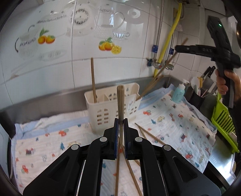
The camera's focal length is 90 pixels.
[request] How much distance separates the camera from the point at column 191, row 127? A rough figure will do. Use a full sentence.
[reply] From the look of it, the point at column 191, row 127 is 36 centimeters from the camera.
[request] Camera-to-point at column 166, row 71 range? A rough figure will do. Use a full sentence.
[reply] Measured from the camera, the point at column 166, row 71 is 61 centimeters away.
[request] Is the chopstick at column 120, row 104 farther from the camera than the point at column 131, row 146, or is it the other way around? Use a full sentence.
[reply] Out of the chopstick at column 120, row 104 and the point at column 131, row 146, the one further from the camera is the chopstick at column 120, row 104.
[request] Check: the point at column 85, row 74 nearer than 14 centimeters to camera?
[reply] No
[request] Quick one: the point at column 77, row 24 nearer the lens than the point at column 140, row 119?
[reply] Yes
[request] If you measured straight from the chopstick at column 120, row 104 to the point at column 118, row 25 with a ruler, what would you get? A rough figure will do. Reply in plain English.
[reply] Straight-line distance, the chopstick at column 120, row 104 to the point at column 118, row 25: 33 centimeters.
[request] If you measured straight from the point at column 140, row 119 to the point at column 191, row 127 with a ruler, what would you get? A rough figure will do. Use a full sentence.
[reply] The vector from the point at column 140, row 119 to the point at column 191, row 127 has a length of 29 centimeters.
[request] Estimate how far from the lens the point at column 118, row 25 is. A rough figure will do. Use a full sentence.
[reply] In camera coordinates, the point at column 118, row 25 has a depth of 28 centimeters.
